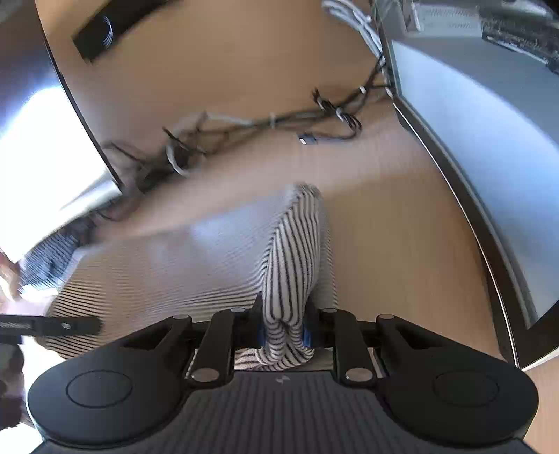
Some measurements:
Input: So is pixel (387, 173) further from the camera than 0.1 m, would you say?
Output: yes
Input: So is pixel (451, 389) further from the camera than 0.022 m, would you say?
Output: yes
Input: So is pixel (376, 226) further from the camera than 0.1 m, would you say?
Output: yes
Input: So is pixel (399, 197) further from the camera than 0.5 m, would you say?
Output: no
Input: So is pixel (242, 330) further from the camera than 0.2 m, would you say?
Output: no
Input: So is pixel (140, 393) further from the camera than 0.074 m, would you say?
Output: no
